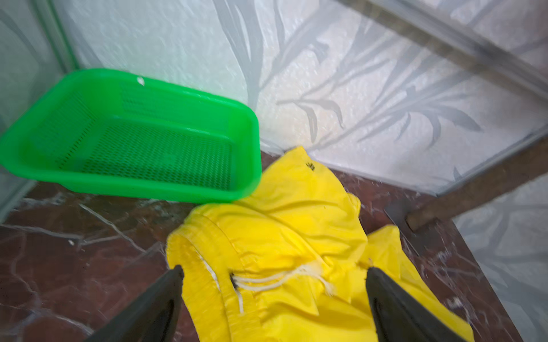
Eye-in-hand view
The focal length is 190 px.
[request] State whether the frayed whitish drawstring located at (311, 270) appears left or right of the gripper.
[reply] right
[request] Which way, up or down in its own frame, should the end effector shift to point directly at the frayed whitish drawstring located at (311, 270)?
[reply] down
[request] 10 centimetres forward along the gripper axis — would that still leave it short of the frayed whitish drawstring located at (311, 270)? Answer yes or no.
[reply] yes
